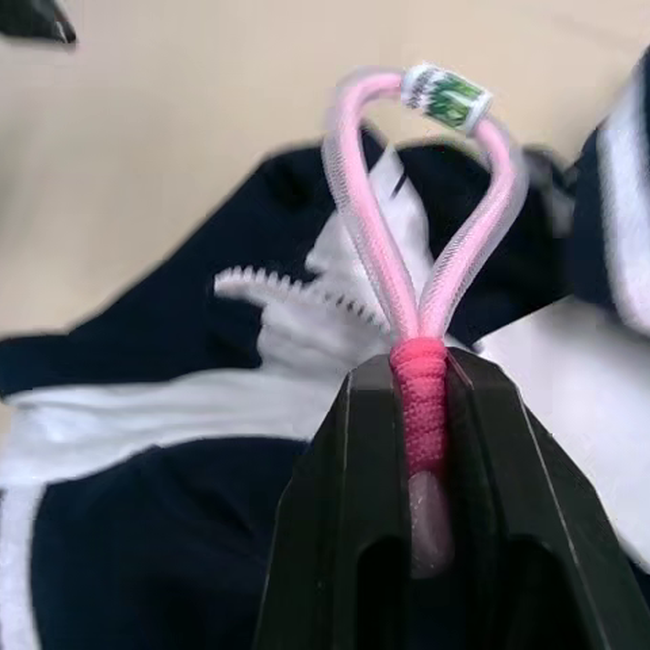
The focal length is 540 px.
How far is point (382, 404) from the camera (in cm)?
7.1
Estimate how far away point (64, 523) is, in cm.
14.2
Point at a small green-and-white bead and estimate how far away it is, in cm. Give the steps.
Location: (447, 95)
Edge pixels: (405, 76), (484, 117)
Size in pixels = sqrt((484 - 405)**2 + (117 - 76)**2) = 89 px
Physical size ~ 1.9 cm
Depth = focal length * physical size / size in pixels = 540 * 1.9 / 89 = 11.5 cm
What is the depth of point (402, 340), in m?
0.088
